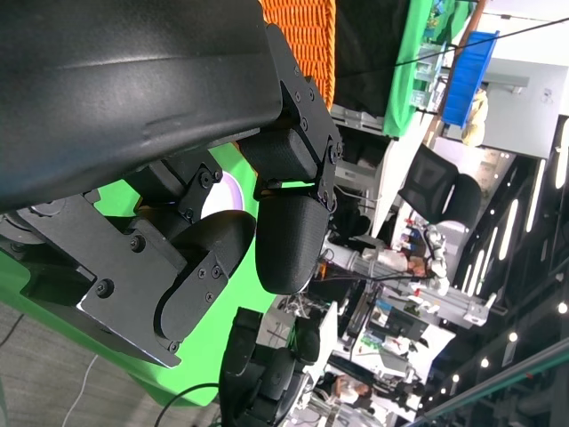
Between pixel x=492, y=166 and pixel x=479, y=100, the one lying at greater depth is pixel x=492, y=166.
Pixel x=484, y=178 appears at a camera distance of 4.72 m.
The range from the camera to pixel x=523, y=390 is 4.38 m.
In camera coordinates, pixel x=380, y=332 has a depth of 3.76 m.
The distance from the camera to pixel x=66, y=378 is 1.30 m.
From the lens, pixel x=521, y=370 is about 4.21 m away.
